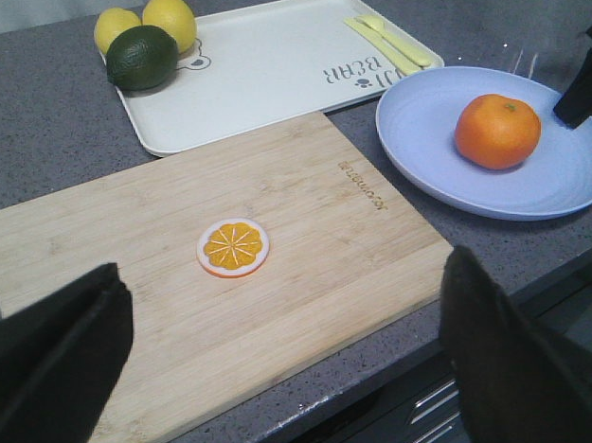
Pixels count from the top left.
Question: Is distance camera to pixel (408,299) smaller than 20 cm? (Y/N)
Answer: N

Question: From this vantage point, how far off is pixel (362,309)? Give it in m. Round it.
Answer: 0.34

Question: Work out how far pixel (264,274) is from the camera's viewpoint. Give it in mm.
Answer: 356

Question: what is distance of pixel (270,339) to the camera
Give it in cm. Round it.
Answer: 32

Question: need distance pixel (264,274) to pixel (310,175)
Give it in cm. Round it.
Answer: 12

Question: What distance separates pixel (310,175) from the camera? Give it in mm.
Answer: 429

